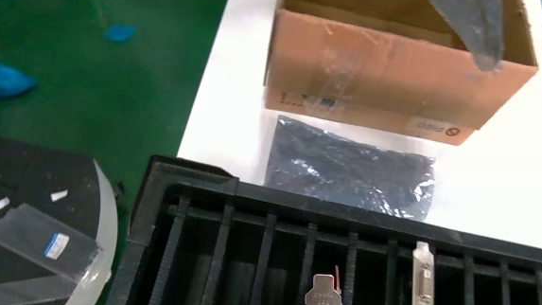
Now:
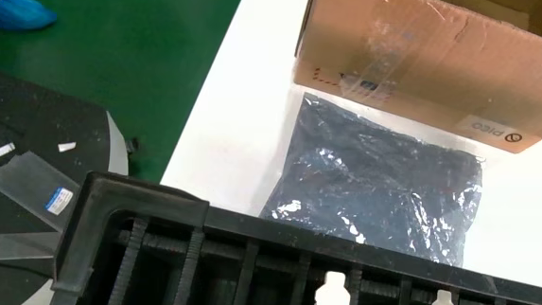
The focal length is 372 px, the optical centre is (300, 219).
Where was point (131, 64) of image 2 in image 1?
[109, 117]
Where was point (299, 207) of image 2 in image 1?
hidden
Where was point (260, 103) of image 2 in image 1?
[239, 127]
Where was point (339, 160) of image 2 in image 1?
[311, 167]
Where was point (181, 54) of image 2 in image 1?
[155, 103]
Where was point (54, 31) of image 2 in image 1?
[33, 95]
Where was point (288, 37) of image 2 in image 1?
[256, 72]
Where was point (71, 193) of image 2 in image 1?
[67, 236]
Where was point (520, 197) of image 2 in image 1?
[467, 180]
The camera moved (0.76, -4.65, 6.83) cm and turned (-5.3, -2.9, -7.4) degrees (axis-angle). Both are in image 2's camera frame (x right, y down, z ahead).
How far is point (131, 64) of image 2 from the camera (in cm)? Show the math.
In image 1: (109, 117)
Lens distortion: small
Without the rotation = (109, 117) rotated by (5.3, 2.9, 7.4) degrees = (143, 59)
Disparity in x = 143 − 131 = 12 px
Pixels from centre = 143 − 300 = -157 px
Depth = (focal length × move right − pixels from centre × move ahead) ÷ disparity = (372 × 0.76 − (-157) × 6.83) ÷ 12 = (282.72 − (-1072.31)) ÷ 12 = 1355.03 ÷ 12 = 112.9 cm
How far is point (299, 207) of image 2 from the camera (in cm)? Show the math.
In image 1: hidden, so can't triangulate
Estimated depth ≈ 39.4 cm
